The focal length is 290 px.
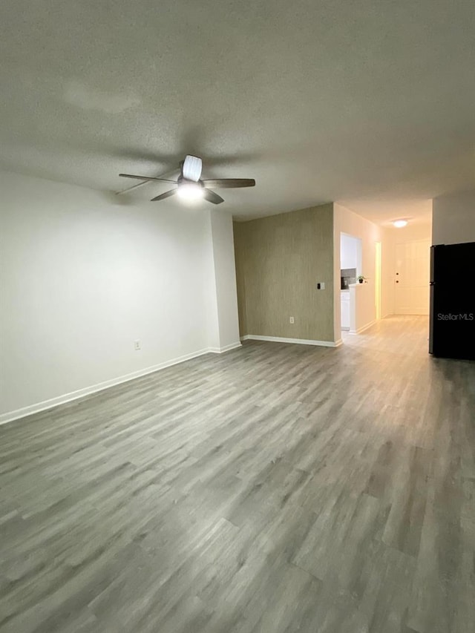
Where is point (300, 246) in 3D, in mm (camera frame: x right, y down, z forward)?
(1164, -1295, 5434)

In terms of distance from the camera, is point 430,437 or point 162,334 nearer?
point 430,437

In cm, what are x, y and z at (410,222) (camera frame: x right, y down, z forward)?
(414, -226, 703)

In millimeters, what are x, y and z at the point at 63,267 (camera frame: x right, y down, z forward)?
(-2027, -570, 3408)

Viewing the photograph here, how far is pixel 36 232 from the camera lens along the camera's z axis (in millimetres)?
3182

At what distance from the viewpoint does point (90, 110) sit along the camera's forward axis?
2014mm

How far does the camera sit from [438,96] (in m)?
2.02

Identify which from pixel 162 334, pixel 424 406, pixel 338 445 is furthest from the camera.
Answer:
pixel 162 334

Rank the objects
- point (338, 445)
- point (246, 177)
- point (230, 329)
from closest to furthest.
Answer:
point (338, 445), point (246, 177), point (230, 329)

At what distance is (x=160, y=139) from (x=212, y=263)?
272cm

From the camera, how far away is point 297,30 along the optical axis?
4.76 feet

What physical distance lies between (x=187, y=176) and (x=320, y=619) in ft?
9.95

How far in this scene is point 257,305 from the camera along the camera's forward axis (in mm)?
6254

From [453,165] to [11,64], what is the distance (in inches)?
161

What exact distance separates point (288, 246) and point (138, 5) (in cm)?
453

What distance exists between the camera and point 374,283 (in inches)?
290

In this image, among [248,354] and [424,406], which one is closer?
[424,406]

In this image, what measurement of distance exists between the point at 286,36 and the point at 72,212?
298 cm

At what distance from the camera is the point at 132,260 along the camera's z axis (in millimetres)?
4113

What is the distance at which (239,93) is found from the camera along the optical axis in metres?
1.92

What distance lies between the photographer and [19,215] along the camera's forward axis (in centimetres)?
305

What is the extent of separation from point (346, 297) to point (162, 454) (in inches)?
211

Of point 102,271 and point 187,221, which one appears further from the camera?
point 187,221
